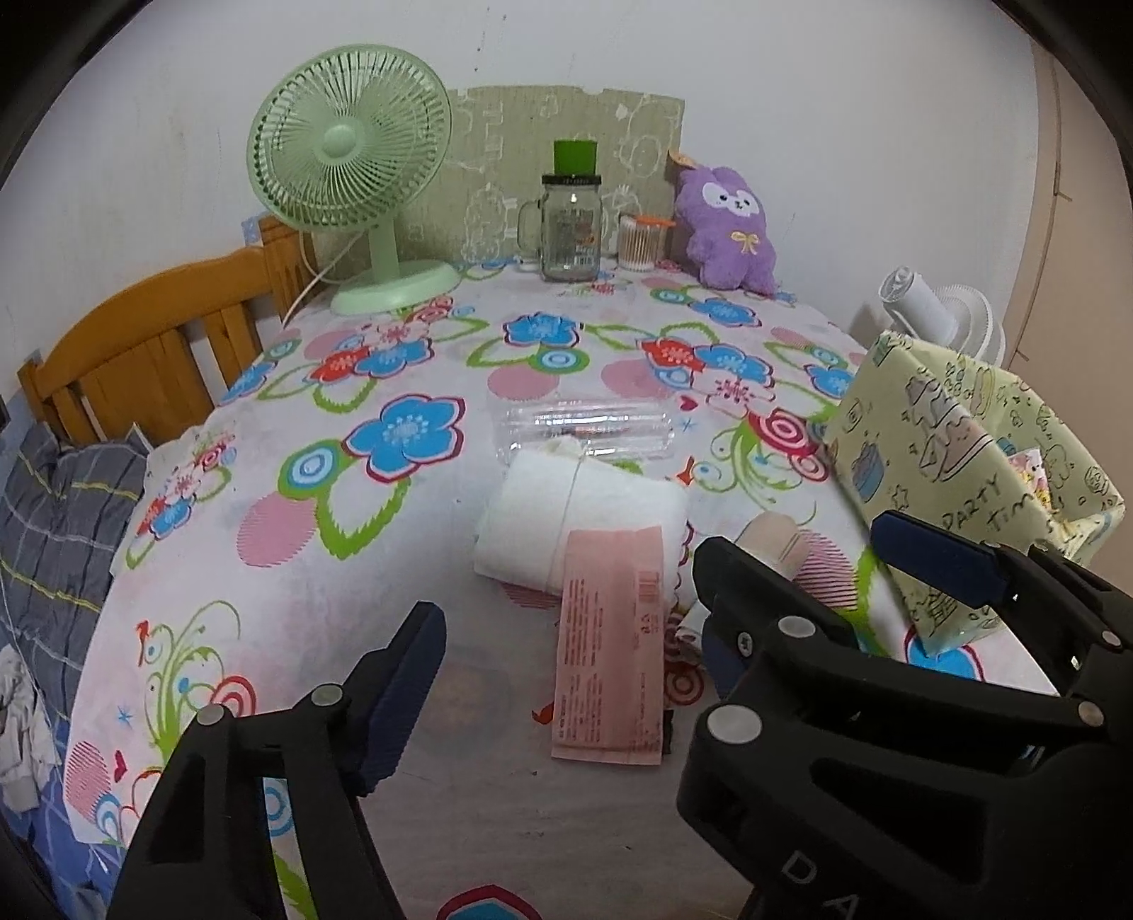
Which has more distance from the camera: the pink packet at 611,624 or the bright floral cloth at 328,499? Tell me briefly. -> My answer is the bright floral cloth.
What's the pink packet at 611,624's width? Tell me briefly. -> roughly 1.5 inches
